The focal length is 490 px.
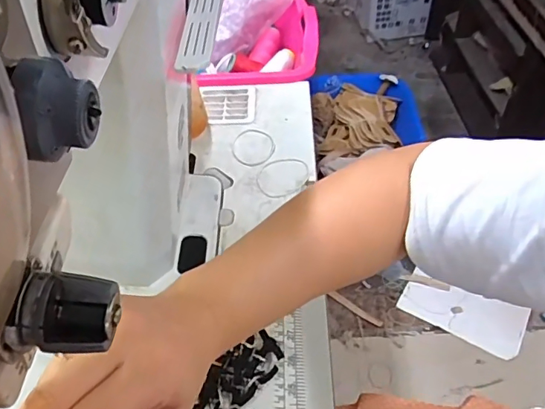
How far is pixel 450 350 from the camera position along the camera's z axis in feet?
3.92

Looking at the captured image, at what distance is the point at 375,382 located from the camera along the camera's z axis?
119.2 centimetres

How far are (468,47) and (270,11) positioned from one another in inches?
35.08

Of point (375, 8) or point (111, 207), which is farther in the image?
point (375, 8)

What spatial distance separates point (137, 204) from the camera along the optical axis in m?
0.41

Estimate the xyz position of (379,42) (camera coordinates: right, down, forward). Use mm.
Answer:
(394, -599, 1861)

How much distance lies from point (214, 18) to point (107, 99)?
0.362 ft

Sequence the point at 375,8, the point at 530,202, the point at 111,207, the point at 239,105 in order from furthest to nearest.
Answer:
the point at 375,8
the point at 239,105
the point at 111,207
the point at 530,202

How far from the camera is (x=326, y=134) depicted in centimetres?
152.1

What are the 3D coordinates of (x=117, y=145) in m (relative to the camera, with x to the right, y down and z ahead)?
(-0.117, -0.045, 0.366)

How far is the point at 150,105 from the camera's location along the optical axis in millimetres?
349

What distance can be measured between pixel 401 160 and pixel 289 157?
255 mm

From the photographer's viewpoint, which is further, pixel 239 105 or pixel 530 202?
pixel 239 105

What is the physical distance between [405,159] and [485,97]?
1336 mm

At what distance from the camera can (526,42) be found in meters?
1.19

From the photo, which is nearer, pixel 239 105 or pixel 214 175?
pixel 214 175

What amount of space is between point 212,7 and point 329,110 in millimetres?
1180

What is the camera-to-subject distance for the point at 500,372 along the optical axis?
1.14 metres

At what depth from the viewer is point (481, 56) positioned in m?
1.53

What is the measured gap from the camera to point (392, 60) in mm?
1882

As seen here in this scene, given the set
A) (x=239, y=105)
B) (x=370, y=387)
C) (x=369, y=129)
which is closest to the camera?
(x=239, y=105)

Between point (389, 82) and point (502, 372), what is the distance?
2.856ft

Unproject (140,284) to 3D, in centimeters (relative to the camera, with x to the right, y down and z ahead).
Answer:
(-13.0, 7.9, 48.0)
